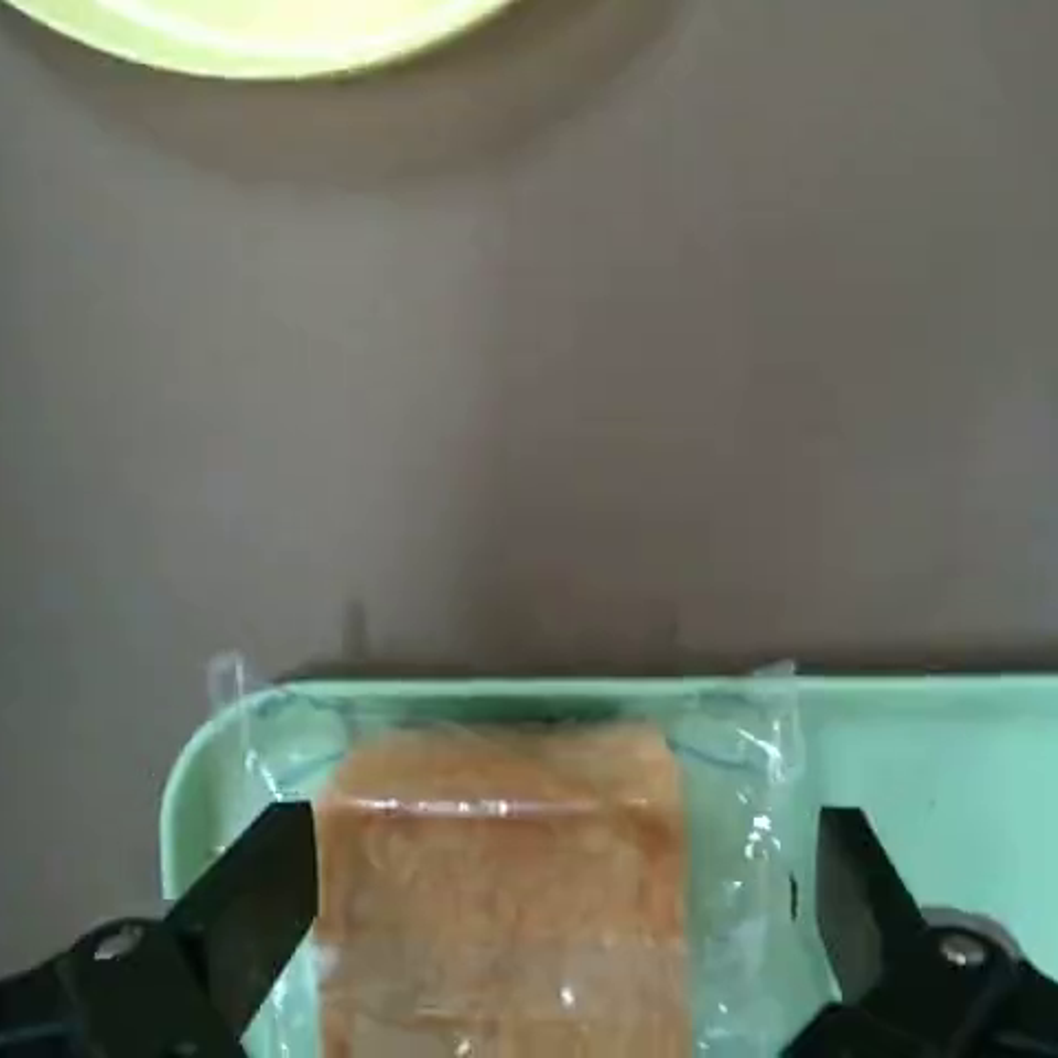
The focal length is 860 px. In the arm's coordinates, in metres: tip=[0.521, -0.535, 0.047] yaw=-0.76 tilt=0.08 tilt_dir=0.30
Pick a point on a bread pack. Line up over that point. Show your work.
Bread pack: pixel (499, 851)
Where the gripper would land: (571, 814)
Gap right in the image ≈ -0.014 m
Gap up in the image ≈ -0.007 m
Image right, in the arm's axes = (cos(yaw), sin(yaw)) = (cos(-0.76), sin(-0.76)) = (0.725, -0.689)
Image up, in the arm's axes = (-sin(yaw), cos(yaw)) = (0.689, 0.725)
Move = gap right * image right + gap up * image up = -0.014 * (0.725, -0.689) + (-0.007) * (0.689, 0.725) = (-0.015, 0.005) m
Target = tip + move = (0.521, -0.535) + (-0.015, 0.005) = (0.506, -0.530) m
Length of the move = sqrt((-0.015)^2 + 0.005^2) = 0.016 m
Lined up already (within 0.02 m)? 0.016 < 0.02, so yes
